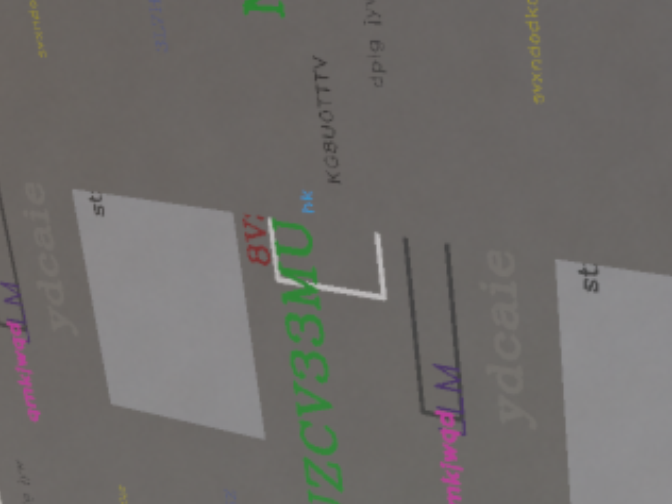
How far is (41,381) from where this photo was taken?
0.381m

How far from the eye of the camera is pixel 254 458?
1.137 ft

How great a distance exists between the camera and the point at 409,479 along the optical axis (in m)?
0.322

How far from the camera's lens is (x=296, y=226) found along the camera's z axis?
1.040 feet

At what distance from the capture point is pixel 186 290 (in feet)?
1.120

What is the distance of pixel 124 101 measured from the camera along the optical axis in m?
0.334

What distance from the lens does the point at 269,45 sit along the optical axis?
0.306 metres
